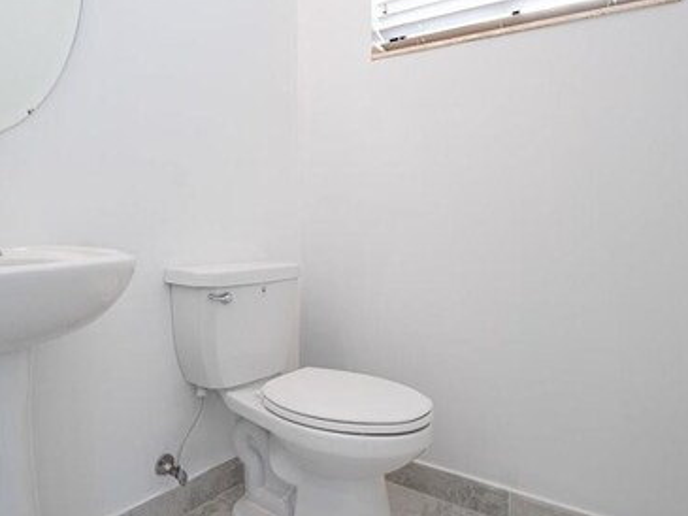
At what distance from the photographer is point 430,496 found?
1.60 meters

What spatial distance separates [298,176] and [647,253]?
1.10 metres

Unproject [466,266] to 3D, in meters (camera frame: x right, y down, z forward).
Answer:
(0.36, 0.02, 1.49)

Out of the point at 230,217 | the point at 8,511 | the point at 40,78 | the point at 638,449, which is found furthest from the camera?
the point at 230,217

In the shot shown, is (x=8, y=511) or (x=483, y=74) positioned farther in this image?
(x=483, y=74)

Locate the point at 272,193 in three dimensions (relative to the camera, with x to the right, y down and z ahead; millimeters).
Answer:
(-249, -226, 1705)

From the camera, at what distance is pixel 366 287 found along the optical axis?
1690 mm

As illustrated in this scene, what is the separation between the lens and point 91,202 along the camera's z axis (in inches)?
46.8

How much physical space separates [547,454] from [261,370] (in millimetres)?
820

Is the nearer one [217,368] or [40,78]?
[40,78]

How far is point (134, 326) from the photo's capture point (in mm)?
1306

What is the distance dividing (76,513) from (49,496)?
0.09 m

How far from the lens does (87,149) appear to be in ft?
3.86

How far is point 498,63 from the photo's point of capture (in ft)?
4.60

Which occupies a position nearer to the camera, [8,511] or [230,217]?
[8,511]

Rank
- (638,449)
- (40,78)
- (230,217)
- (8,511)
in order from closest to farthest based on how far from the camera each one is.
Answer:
(8,511), (40,78), (638,449), (230,217)

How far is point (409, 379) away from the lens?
1627 millimetres

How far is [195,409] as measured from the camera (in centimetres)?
148

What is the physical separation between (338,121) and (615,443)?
48.8 inches

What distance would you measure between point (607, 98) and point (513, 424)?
0.91 m

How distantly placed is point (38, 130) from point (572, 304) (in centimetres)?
137

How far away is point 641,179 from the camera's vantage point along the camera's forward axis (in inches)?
49.0

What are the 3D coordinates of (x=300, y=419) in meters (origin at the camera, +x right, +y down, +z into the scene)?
(-0.10, 0.37, 1.17)
